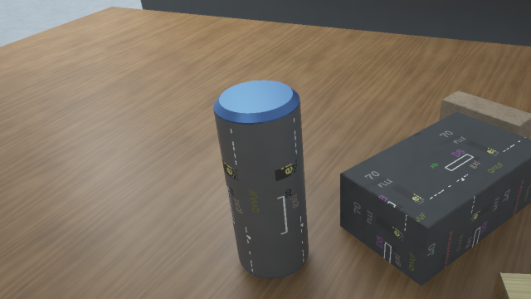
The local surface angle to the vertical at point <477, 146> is 90 deg.
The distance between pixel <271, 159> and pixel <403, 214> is 97 mm.
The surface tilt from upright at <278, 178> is 0 deg.
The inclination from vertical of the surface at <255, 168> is 0 deg.
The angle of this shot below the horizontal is 32 deg.
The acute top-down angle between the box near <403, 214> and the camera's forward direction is 58 deg.
